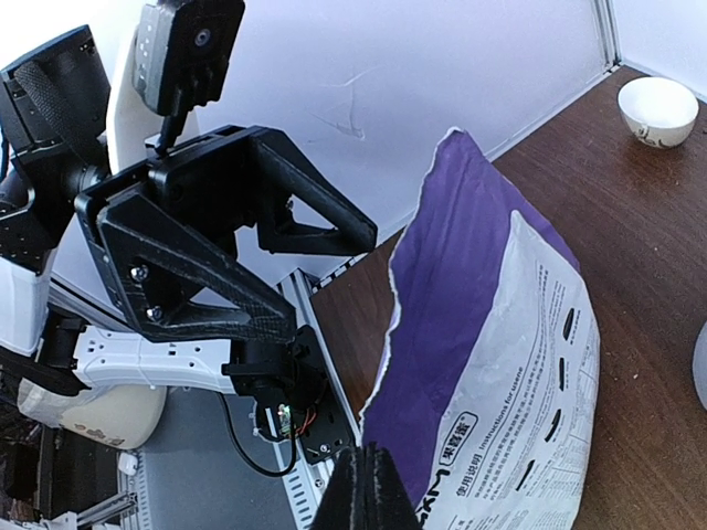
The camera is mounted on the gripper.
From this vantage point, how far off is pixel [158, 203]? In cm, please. 14.0 centimeters
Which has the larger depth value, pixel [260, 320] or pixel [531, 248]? pixel [531, 248]
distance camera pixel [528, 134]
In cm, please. 53.7 centimeters
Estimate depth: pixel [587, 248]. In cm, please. 39.0 centimeters
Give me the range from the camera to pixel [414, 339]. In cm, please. 13.0 centimeters
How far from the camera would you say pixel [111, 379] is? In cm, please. 34.2 centimeters
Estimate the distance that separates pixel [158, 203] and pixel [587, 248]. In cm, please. 43.5 centimeters
